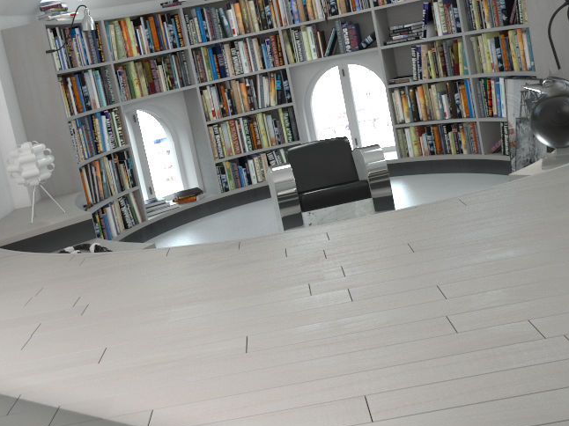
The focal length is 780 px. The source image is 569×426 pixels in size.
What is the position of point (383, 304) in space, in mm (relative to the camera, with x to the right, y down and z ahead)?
(306, 281, 2479)

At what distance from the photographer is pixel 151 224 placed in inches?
283

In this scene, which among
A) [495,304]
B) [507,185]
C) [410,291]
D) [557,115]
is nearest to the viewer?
[495,304]

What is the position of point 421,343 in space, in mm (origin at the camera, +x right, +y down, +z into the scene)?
(364, 347, 2143)

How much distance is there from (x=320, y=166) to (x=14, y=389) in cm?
393

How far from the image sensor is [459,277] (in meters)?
2.58

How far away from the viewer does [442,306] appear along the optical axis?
237 cm

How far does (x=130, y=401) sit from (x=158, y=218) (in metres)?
5.20

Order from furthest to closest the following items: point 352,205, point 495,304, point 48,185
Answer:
point 48,185 > point 352,205 > point 495,304

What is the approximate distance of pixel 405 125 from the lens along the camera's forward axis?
24.8ft

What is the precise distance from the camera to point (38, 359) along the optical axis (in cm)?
257

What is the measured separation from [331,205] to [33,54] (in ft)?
8.46

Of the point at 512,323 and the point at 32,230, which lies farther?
the point at 32,230

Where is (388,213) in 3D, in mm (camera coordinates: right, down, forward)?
(469, 0, 3565)

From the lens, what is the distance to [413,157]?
7622 millimetres

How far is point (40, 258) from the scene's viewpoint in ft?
13.3

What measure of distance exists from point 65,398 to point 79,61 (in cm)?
475

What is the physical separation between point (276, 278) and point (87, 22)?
369 centimetres

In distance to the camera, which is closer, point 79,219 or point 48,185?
point 79,219

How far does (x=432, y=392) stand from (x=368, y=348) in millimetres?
329

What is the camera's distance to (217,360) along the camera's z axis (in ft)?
7.51

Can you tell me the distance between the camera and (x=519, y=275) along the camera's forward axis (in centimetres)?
250

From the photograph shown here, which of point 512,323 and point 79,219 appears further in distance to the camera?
point 79,219
